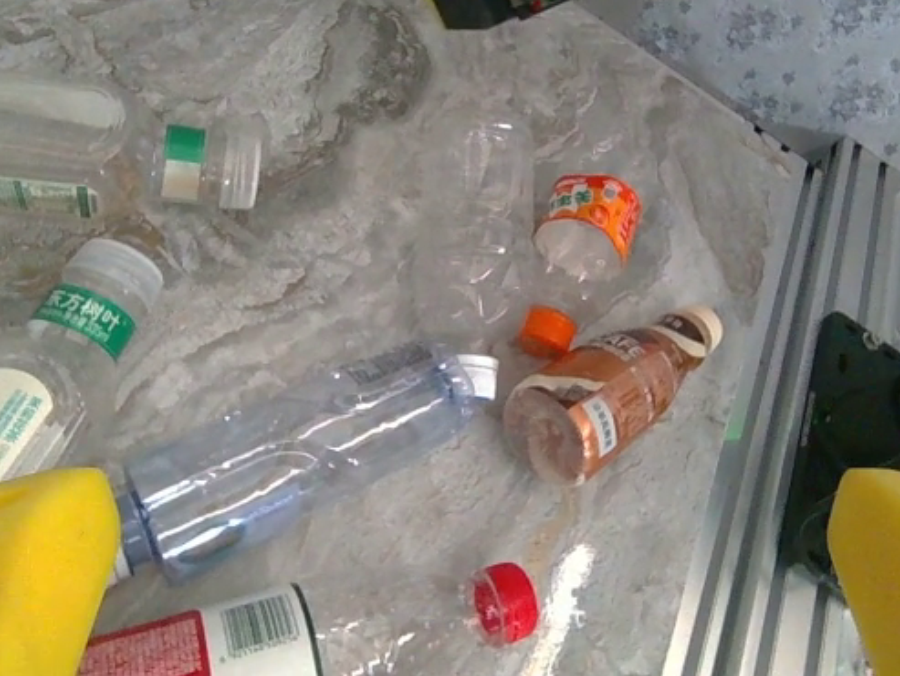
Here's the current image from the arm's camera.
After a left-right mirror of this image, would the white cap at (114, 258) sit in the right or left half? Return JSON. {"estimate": "right"}
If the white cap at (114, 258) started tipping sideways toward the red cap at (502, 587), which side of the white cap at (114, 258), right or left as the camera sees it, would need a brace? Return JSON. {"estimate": "right"}
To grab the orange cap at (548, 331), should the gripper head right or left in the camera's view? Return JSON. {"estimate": "right"}
